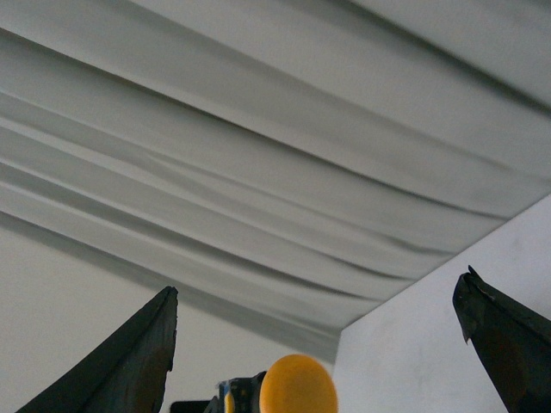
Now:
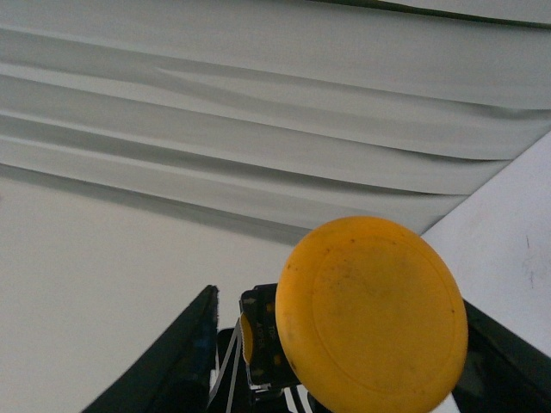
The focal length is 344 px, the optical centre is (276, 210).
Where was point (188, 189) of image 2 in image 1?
[140, 252]
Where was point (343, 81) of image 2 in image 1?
[297, 202]
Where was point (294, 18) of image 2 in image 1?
[269, 155]
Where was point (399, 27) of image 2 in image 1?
[343, 178]
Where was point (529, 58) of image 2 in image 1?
[426, 217]
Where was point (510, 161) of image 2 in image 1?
[415, 281]
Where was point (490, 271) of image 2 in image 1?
[392, 371]
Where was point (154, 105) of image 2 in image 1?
[135, 181]
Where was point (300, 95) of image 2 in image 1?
[262, 203]
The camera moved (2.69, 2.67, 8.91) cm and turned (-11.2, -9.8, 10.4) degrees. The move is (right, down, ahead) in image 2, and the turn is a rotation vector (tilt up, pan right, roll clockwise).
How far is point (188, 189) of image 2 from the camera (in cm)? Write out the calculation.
Same point in image 1: (140, 252)
Lens distortion: small
Corrected for the turn = (140, 252) rotated by (11.2, 9.8, -10.4) degrees = (208, 202)
Shift in x = 208 − 188 = 20 px
Pixels from centre = 208 − 276 = -68 px
Depth = (focal length × move right − pixels from centre × move ahead) ÷ shift = (344 × 2.69 − (-68) × 8.91) ÷ 20 = (925.36 − (-605.88)) ÷ 20 = 1531.24 ÷ 20 = 76.6 cm
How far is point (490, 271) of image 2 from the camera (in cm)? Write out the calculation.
Same point in image 1: (392, 371)
Lens distortion: small
Corrected for the turn = (392, 371) rotated by (11.2, 9.8, -10.4) degrees = (474, 276)
Shift in x = 474 − 490 = -16 px
Pixels from centre = 474 − 276 = 198 px
Depth = (focal length × move right − pixels from centre × move ahead) ÷ shift = (344 × 2.69 − 198 × 8.91) ÷ (-16) = (925.36 − 1764.18) ÷ (-16) = -838.82 ÷ (-16) = 52.4 cm
